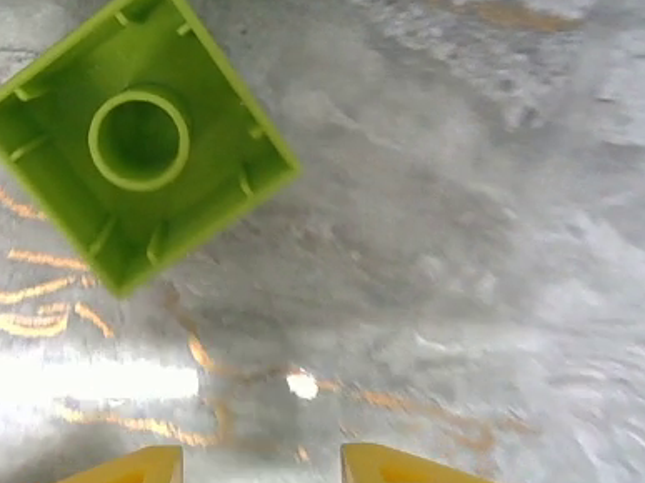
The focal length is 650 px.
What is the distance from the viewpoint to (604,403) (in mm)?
134

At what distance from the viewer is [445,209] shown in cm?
11.7

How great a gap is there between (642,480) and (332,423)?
0.067 meters

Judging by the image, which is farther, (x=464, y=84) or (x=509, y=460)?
(x=509, y=460)

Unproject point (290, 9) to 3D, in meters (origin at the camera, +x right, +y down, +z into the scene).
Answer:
(-0.005, -0.037, 0.103)

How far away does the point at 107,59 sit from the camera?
0.311ft

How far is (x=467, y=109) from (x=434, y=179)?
13 millimetres

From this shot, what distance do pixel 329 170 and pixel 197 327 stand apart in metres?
0.037

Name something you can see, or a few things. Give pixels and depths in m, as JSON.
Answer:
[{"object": "upturned green square brick", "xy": [134, 154], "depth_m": 0.099}]

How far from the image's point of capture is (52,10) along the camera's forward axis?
97 mm

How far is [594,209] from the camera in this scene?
121 millimetres

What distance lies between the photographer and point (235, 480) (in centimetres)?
12.7

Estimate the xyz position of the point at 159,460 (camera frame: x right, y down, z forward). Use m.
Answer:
(-0.021, 0.029, 0.084)

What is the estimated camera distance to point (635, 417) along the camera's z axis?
136 millimetres

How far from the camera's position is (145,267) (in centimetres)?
8.9

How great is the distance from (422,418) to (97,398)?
0.062 meters

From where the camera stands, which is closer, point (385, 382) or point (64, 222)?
point (64, 222)
